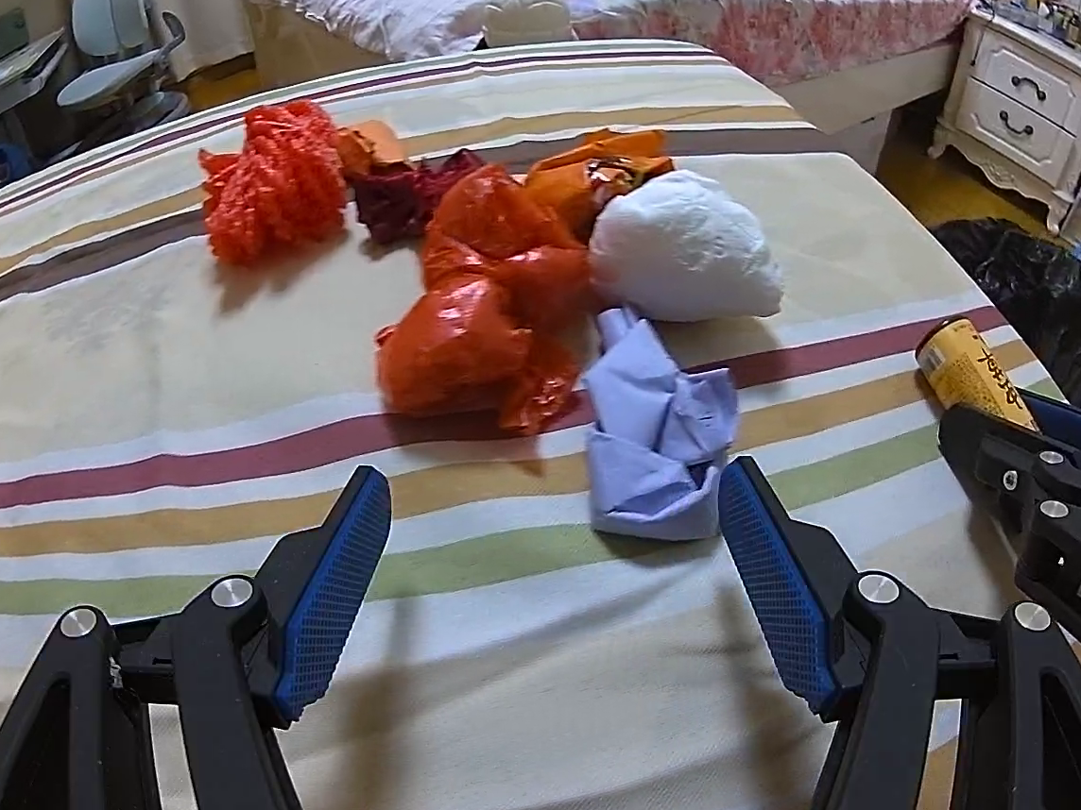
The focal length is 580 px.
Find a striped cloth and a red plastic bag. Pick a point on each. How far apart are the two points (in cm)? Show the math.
Striped cloth: pixel (60, 412), depth ≈ 15.6 cm
Red plastic bag: pixel (506, 276), depth ≈ 15.4 cm
Offset in the image plane ≈ 17.7 cm
Depth offset = 15.6 − 15.4 = 0.2 cm
Total distance = √(offset in the image plane² + depth offset²) = √(17.7² + 0.2²) = 17.7 cm
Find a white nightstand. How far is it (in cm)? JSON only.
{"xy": [1025, 109], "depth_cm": 119.3}
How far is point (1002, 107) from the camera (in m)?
1.258
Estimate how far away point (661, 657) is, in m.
0.110
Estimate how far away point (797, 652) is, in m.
0.071
